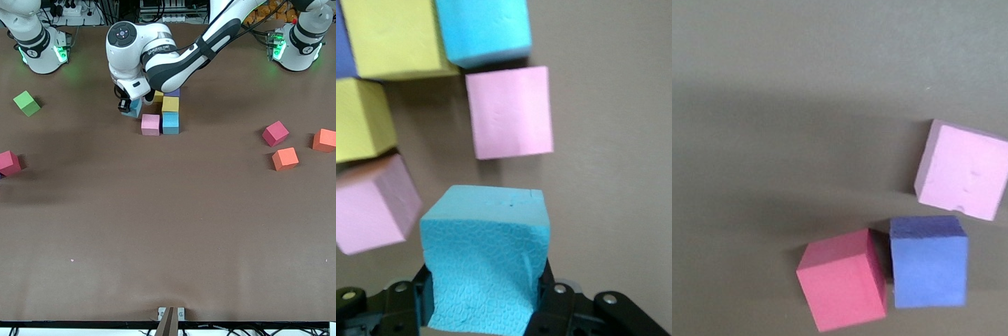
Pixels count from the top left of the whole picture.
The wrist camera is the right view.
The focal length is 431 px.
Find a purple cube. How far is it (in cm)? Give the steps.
Pixel: (968, 172)
Opposite edges: (953, 210), (977, 130)
Span in pixels = sqrt((977 - 953)**2 + (210 - 130)**2) = 84 px
True span ~ 6.3 cm
Distance from the camera = focal length * true span / span in pixels = 431 * 6.3 / 84 = 32.3 cm
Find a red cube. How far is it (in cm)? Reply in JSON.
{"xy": [842, 279], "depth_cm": 35.1}
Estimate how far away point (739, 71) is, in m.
0.358
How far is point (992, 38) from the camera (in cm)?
34.8
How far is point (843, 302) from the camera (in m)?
0.357
